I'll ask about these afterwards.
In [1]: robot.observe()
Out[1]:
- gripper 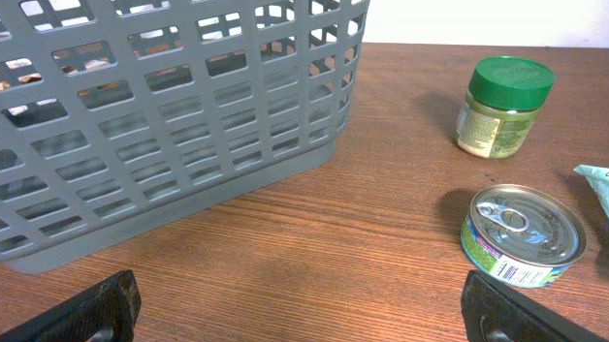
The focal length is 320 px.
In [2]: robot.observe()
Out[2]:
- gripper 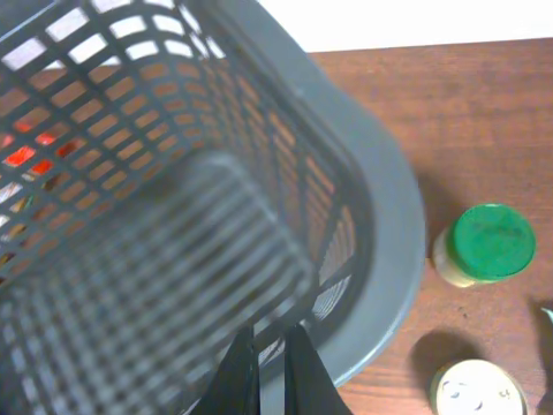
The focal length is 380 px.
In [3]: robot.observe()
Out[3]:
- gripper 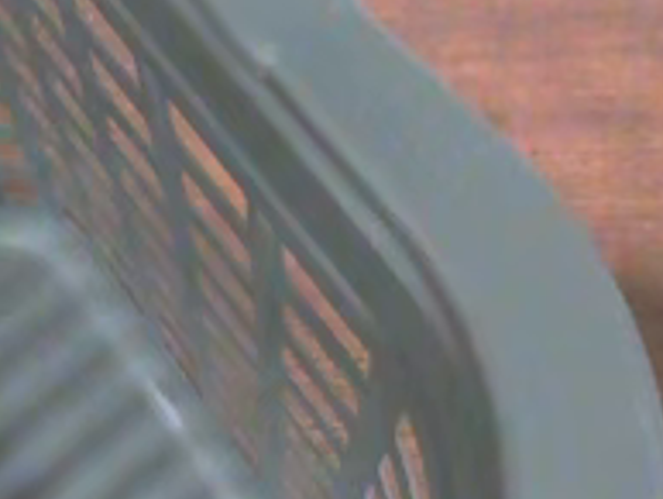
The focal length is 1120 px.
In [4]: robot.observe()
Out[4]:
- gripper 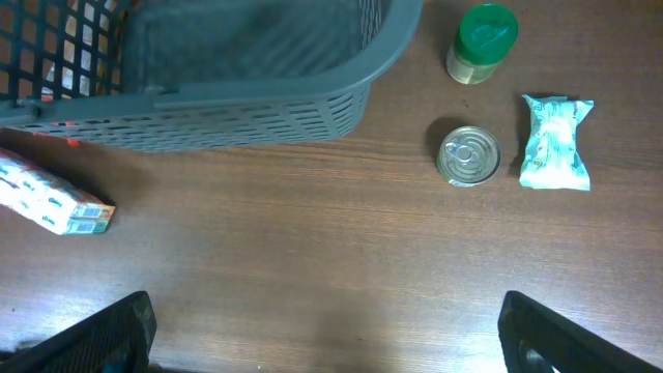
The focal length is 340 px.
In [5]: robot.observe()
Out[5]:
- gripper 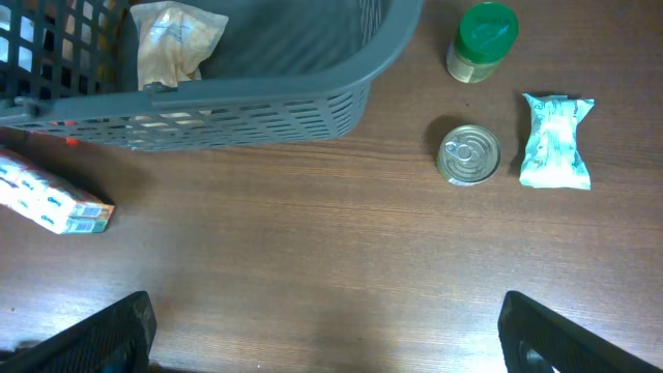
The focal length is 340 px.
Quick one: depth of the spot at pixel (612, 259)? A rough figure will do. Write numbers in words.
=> Four hundred twenty millimetres
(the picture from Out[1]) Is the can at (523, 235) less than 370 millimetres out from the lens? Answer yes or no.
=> Yes
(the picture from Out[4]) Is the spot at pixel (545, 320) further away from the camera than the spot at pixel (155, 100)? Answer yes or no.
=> No
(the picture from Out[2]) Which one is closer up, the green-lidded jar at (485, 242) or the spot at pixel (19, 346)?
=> The green-lidded jar at (485, 242)
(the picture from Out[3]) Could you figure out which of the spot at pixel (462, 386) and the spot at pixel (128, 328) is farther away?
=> The spot at pixel (128, 328)
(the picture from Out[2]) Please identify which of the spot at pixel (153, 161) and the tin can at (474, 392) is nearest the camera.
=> The tin can at (474, 392)
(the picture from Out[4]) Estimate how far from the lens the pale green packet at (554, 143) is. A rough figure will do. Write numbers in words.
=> Four hundred eighteen millimetres
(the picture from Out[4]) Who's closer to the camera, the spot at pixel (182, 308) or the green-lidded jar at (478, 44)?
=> The green-lidded jar at (478, 44)
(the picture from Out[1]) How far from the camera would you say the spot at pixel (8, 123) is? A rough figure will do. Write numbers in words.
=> One hundred sixty-six millimetres
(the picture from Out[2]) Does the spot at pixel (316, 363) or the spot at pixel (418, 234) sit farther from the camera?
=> The spot at pixel (418, 234)
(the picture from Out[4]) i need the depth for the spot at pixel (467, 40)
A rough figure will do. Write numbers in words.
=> Three hundred ninety-six millimetres
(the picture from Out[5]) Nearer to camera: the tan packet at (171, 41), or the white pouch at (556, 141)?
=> The white pouch
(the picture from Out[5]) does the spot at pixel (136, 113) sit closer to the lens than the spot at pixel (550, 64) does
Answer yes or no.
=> Yes
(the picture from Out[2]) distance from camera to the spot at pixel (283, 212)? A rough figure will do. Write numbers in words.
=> Four hundred two millimetres
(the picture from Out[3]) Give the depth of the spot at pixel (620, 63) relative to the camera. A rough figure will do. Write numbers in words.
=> Four hundred eighty millimetres
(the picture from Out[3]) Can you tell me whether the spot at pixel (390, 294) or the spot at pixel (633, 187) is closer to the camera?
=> The spot at pixel (390, 294)
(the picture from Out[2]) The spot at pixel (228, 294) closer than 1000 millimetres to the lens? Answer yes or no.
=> Yes
